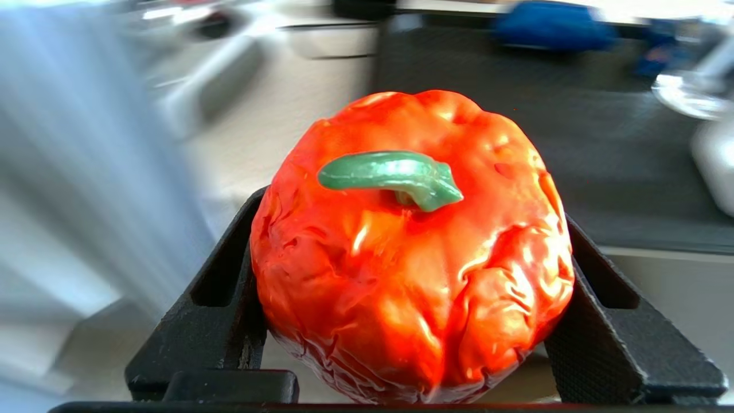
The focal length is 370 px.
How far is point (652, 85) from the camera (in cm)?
36.5
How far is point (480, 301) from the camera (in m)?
0.064
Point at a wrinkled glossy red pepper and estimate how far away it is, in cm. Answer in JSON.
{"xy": [416, 280], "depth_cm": 6.3}
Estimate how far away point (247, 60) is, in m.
0.319
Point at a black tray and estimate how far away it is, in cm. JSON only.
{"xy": [625, 360], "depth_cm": 6.5}
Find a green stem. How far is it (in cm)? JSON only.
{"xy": [403, 171], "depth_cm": 6.6}
